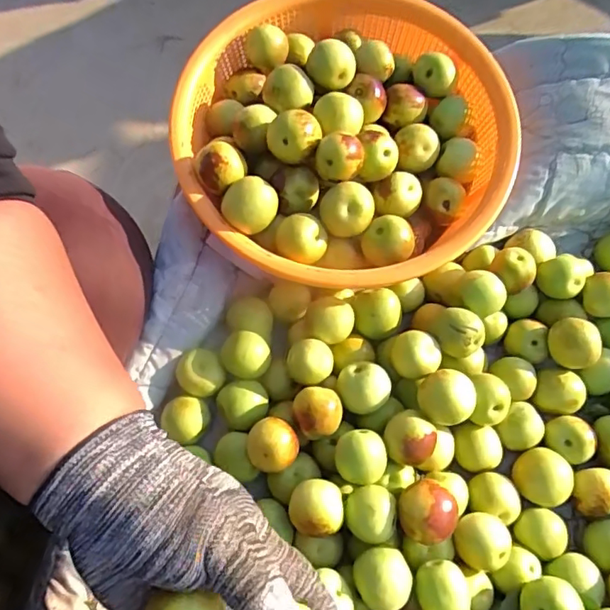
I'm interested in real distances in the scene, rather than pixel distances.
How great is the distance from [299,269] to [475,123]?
206mm

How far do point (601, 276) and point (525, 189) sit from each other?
3.56 inches

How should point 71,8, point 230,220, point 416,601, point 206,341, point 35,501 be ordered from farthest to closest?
point 71,8 → point 206,341 → point 230,220 → point 416,601 → point 35,501

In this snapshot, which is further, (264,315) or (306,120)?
(264,315)

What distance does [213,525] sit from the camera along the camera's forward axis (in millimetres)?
248

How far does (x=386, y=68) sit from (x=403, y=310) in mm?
201

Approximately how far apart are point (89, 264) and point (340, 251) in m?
0.181

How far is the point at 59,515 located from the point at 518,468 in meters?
0.300

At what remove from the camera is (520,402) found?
0.401m

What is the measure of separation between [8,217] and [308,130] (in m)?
0.204

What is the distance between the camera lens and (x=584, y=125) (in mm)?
429

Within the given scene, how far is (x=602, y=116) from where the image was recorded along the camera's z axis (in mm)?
430

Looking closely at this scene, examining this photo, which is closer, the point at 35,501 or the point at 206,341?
the point at 35,501

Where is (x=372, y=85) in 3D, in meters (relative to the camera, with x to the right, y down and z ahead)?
(0.053, -0.174, 0.419)

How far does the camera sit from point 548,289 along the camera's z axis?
0.423 m

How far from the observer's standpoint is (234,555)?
9.62 inches

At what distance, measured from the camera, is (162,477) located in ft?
0.850

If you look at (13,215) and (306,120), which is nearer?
(13,215)

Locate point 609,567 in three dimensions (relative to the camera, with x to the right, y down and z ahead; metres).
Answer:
(0.202, 0.174, 0.361)

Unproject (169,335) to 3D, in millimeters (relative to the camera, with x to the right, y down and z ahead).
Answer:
(-105, 24, 412)

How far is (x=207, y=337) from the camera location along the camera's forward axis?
1.389 feet

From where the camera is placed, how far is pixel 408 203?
418 millimetres

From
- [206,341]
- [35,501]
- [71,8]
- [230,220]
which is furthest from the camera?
[71,8]
